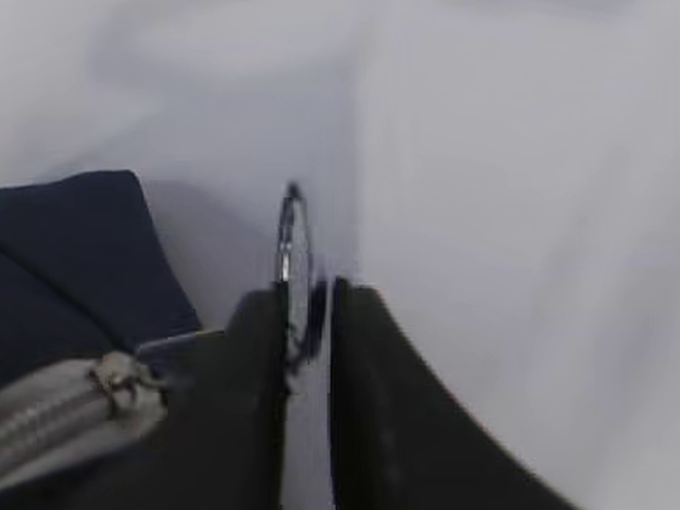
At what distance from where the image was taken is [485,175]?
243 millimetres

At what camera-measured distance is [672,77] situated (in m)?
0.232

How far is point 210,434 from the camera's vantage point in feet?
0.273

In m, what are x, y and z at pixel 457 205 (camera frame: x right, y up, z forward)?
(0.033, 0.014, 0.245)

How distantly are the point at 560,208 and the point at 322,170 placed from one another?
68mm

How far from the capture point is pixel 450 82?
24.6 centimetres

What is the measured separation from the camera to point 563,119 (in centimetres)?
23.8

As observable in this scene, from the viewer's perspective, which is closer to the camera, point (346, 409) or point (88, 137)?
point (346, 409)

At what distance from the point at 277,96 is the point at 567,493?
13.6 cm

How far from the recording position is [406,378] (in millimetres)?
94

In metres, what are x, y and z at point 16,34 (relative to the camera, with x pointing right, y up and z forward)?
(-0.106, 0.072, 0.272)

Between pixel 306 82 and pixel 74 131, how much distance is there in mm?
77

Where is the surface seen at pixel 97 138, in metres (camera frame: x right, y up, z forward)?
(-0.077, 0.036, 0.266)

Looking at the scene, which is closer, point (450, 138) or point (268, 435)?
point (268, 435)

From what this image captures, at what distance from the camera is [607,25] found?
0.773 feet

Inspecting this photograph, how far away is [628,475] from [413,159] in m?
0.100

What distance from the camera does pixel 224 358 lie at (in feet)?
0.319

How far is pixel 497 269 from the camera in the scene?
242mm

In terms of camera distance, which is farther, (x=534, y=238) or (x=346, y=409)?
(x=534, y=238)

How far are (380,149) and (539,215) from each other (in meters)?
0.049

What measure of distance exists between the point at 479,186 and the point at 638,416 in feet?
0.238
